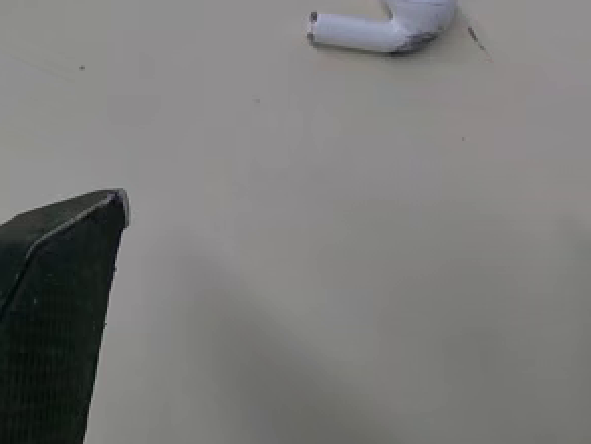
Q1. Estimate how far from the lens point (263, 327) is. Use millimetres. Answer in a sentence.
A1. The camera is separated from point (263, 327) by 130 mm.

Q2. What's the as-the-crow-flies distance from point (263, 327) to point (539, 253) in millimetres? Answer in a sentence.
A2. The distance of point (263, 327) from point (539, 253) is about 48 mm.

Q3. How far back from the lens is point (418, 392) in millimetres? Answer in a sentence.
A3. The camera depth at point (418, 392) is 126 mm.

Q4. Distance of point (539, 253) from the lens in millimetres? Answer in a sentence.
A4. From the viewpoint of this photo, point (539, 253) is 132 mm away.

